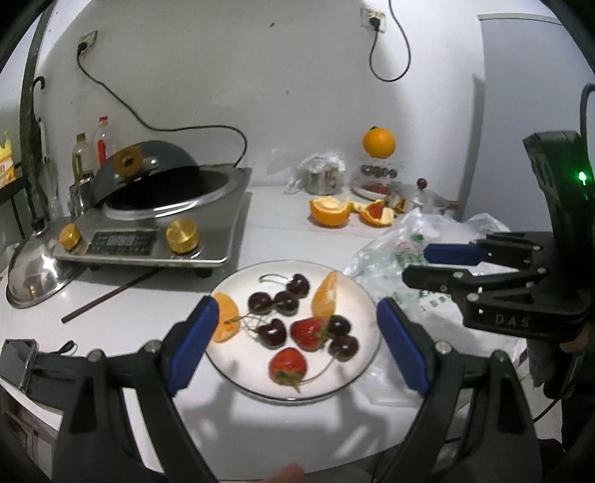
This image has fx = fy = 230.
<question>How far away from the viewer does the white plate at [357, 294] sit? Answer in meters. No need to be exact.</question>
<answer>0.26</answer>
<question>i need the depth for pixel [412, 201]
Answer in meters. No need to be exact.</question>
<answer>0.48</answer>
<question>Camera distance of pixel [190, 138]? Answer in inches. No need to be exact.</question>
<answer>23</answer>
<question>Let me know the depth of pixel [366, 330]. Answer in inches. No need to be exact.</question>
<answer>9</answer>
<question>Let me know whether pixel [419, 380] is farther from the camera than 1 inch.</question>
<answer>Yes.</answer>
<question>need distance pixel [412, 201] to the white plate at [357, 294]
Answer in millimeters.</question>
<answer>334</answer>
